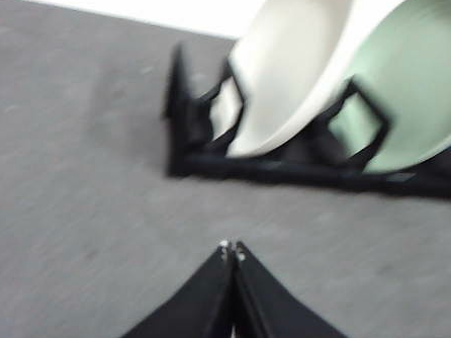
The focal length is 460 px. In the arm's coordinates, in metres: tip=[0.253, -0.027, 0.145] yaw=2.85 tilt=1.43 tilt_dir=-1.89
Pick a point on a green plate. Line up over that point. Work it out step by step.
Green plate: at (432, 73)
Going straight down, the gripper lands: below the image
Offset right in the image ≈ 0.203 m
Offset up in the image ≈ 0.338 m
Image right, in the arm's axes = (cos(yaw), sin(yaw)) = (cos(2.85), sin(2.85)) = (-0.958, 0.287)
Image up, in the arm's axes = (-sin(yaw), cos(yaw)) = (-0.287, -0.958)
Move = offset right * image right + offset up * image up = 0.203 * (-0.958, 0.287) + 0.338 * (-0.287, -0.958) = (-0.291, -0.266) m
Goal = tip + move = (0.253, -0.027) + (-0.291, -0.266) = (-0.038, -0.293) m
Distance to move = sqrt((-0.291)^2 + (-0.266)^2) = 0.394 m
Lined up to begin with (within 0.02 m)? 0.394 >= 0.02, so no
